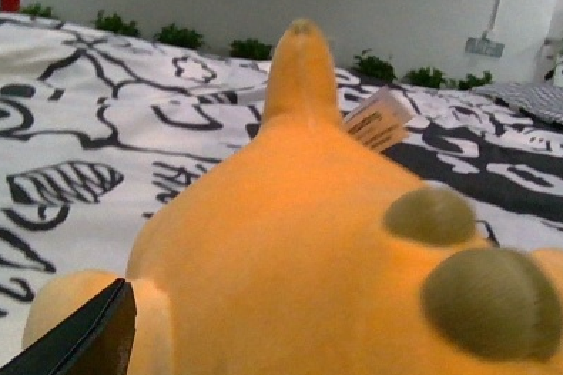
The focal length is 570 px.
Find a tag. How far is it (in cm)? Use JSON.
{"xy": [376, 117], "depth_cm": 25.8}
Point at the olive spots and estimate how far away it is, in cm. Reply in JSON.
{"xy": [495, 304], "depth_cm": 8.3}
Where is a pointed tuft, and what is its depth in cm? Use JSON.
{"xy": [302, 70], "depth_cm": 23.8}
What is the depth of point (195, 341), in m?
0.134
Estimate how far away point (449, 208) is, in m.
0.105
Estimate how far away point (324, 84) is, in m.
0.240
